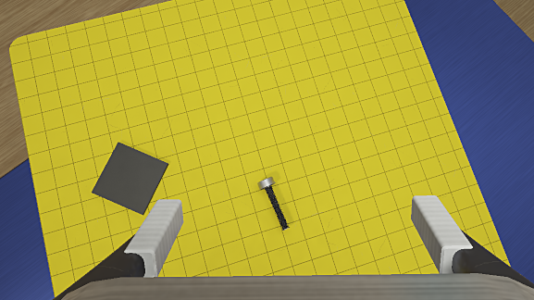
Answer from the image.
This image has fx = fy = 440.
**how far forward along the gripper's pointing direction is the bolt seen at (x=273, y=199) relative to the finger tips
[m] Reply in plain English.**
Along the gripper's pointing direction, the bolt seen at (x=273, y=199) lies ahead of the fingertips by 0.245 m.

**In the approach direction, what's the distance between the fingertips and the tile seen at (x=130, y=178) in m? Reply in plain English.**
To be level with the tile seen at (x=130, y=178), the gripper must still advance 0.249 m.

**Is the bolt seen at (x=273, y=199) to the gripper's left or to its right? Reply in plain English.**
The lateral correction needed for the bolt seen at (x=273, y=199) is to the left.

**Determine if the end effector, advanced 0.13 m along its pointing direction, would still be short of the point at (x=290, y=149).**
yes

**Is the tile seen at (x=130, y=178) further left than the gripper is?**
yes

